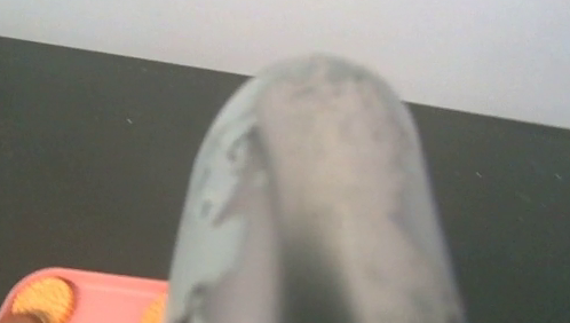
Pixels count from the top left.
what depth is the spot at (508, 146) at
Measure in cm. Digits only.
Answer: 52.1
I want the one farther from the camera, the spot at (511, 294) or the spot at (211, 118).
Answer: spot at (211, 118)
So how far away from us is the spot at (116, 178) in this picture in cm? Digits only.
Answer: 48.4
